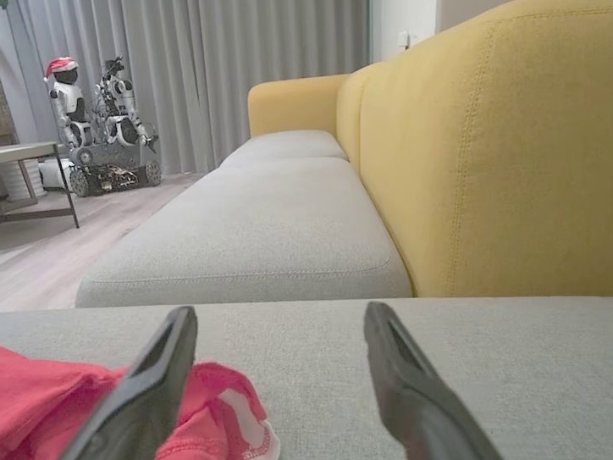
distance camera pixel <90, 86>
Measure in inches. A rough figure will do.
approximately 145 in
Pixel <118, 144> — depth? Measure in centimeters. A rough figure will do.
approximately 334 cm
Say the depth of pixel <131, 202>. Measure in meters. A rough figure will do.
approximately 2.81 m
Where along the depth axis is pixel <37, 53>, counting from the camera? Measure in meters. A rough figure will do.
approximately 3.59 m
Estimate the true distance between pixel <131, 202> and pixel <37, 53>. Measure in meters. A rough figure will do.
approximately 1.90 m
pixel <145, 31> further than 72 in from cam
yep
